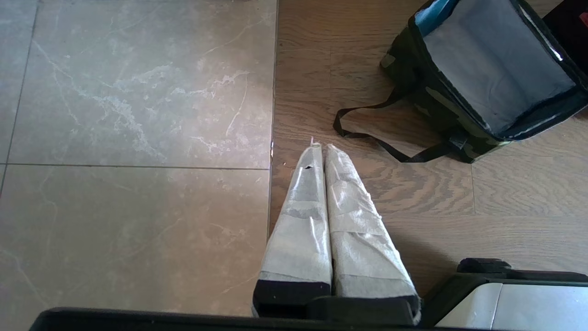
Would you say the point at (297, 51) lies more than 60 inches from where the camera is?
nope
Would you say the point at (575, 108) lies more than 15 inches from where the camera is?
yep
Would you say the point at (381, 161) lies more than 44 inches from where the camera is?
nope
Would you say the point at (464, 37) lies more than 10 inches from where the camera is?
yep
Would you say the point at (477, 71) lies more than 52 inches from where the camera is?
nope
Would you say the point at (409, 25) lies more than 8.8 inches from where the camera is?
yep
